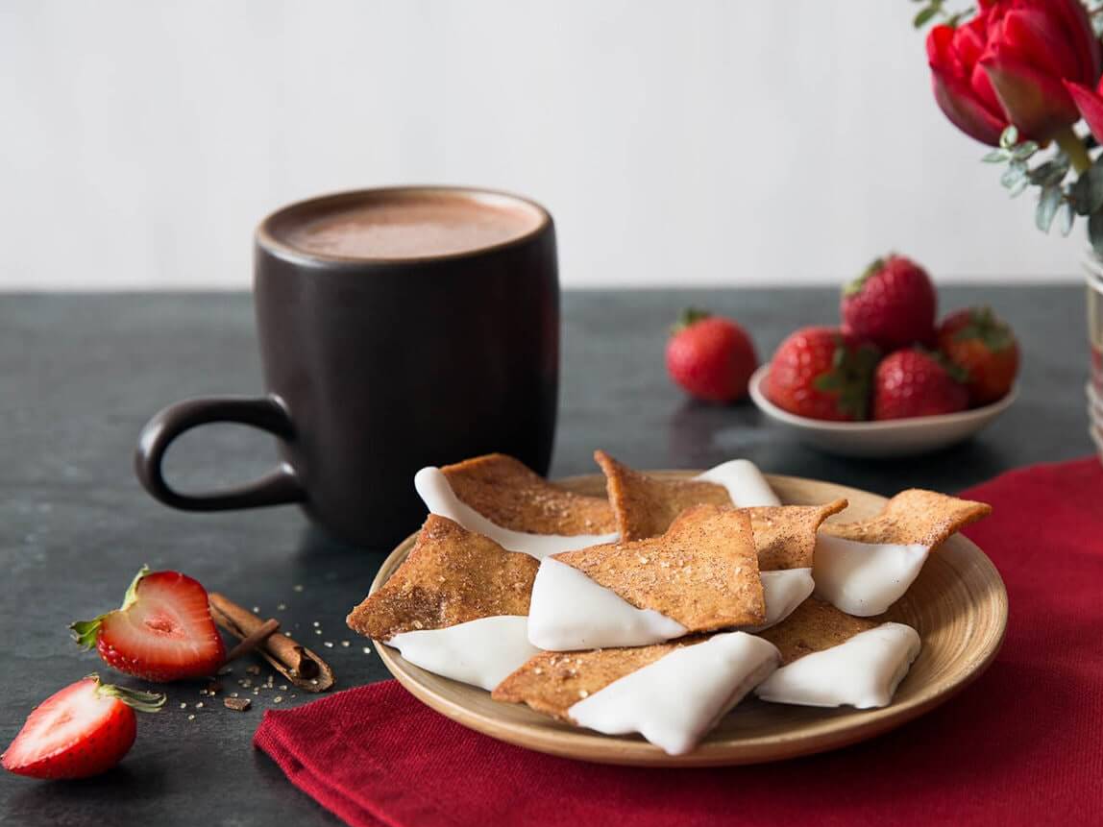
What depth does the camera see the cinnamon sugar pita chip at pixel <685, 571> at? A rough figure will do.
57 cm.

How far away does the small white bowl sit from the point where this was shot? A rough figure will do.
73 cm.

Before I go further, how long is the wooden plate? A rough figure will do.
15 cm.

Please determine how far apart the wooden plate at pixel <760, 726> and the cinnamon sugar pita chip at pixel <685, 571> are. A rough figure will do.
5 cm.

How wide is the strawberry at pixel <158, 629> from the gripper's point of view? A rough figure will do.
3 cm.

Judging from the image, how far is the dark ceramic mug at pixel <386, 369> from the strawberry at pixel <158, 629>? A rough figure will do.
11 cm.

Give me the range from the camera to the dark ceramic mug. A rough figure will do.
65 cm.

